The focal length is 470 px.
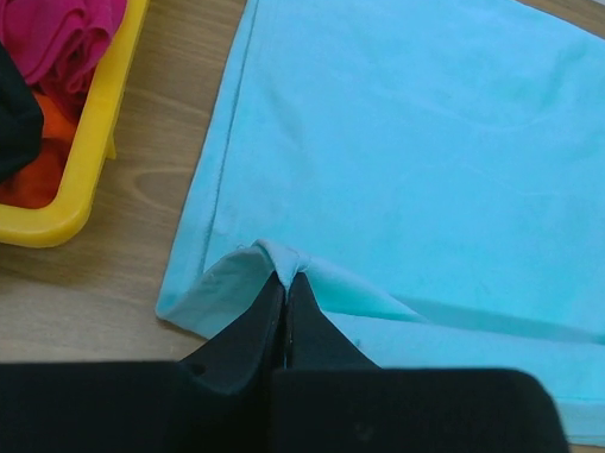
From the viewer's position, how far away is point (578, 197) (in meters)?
0.353

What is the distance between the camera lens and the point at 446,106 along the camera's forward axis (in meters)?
0.341

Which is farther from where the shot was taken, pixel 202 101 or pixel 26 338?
pixel 202 101

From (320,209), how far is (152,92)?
0.393 ft

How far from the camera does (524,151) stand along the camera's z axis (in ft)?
1.152

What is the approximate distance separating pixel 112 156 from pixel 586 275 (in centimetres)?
32.2

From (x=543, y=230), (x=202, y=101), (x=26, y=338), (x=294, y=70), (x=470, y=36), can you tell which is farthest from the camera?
(x=470, y=36)

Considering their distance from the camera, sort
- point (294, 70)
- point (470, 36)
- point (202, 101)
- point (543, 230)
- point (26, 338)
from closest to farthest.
point (26, 338), point (202, 101), point (294, 70), point (543, 230), point (470, 36)

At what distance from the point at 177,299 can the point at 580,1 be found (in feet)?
1.542

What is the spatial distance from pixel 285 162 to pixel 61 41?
0.139 m

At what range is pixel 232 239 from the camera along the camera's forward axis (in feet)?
0.844

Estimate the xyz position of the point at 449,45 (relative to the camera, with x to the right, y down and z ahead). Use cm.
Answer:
(11.7, -14.3, 36.4)

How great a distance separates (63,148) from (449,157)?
0.242 m

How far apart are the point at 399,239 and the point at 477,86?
0.510ft

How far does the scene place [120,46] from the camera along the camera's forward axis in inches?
8.06

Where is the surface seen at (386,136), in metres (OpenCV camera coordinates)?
(0.057, -0.061, 0.314)

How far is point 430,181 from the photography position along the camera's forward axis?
0.313 m

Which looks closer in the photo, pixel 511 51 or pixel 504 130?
pixel 504 130

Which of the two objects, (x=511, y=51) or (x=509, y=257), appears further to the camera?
(x=511, y=51)

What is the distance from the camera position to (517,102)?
36.8 cm

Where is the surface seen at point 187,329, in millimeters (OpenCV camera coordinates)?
(-58, 52, 234)

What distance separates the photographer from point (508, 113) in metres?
0.359

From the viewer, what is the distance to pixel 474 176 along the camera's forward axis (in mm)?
327
